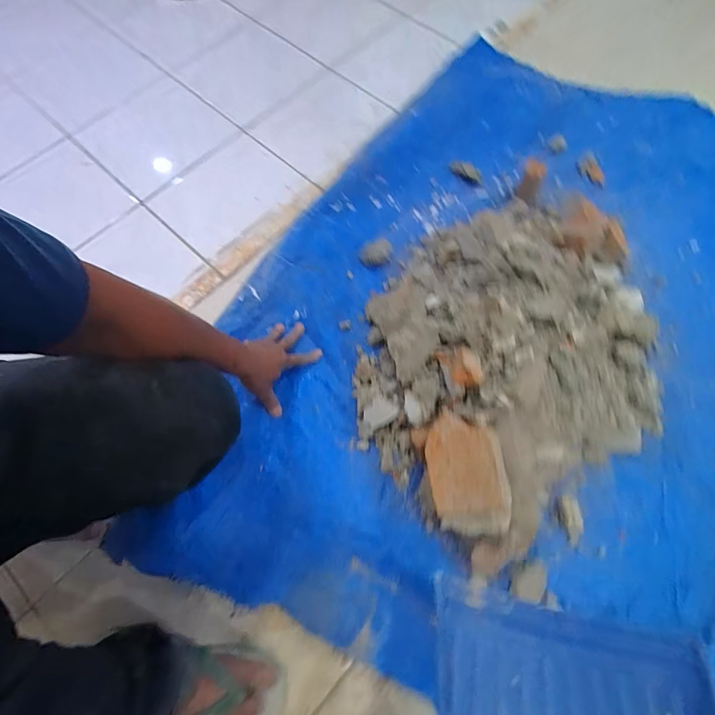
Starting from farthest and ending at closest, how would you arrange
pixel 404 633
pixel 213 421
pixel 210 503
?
pixel 210 503
pixel 404 633
pixel 213 421

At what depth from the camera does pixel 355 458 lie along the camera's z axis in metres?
0.647

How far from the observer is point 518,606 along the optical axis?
438 millimetres

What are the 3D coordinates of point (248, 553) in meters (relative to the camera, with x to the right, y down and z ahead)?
(-0.167, 0.300, 0.586)

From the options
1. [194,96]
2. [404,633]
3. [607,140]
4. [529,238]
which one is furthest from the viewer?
[194,96]

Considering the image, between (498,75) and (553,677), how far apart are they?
109.0 centimetres

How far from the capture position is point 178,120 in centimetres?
108.3

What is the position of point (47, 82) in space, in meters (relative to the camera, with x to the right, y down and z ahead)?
(-0.879, -0.780, 1.084)

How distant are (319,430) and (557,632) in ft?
1.372

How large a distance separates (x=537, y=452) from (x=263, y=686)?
0.505 meters

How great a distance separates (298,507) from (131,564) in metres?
0.250

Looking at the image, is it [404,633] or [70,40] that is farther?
[70,40]

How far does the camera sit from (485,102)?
87.3 cm

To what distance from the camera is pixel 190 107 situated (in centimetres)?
105.5

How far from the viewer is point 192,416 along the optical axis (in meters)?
0.404

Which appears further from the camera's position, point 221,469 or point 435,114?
point 435,114

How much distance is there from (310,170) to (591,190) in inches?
33.02

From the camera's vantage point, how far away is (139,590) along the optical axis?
58.8 centimetres

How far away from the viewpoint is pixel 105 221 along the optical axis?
3.012ft

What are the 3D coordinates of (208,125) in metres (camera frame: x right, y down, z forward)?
(-0.412, -0.641, 1.058)

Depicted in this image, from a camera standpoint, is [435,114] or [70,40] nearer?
[435,114]

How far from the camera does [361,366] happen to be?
0.693 meters

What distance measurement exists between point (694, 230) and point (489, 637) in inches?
35.41
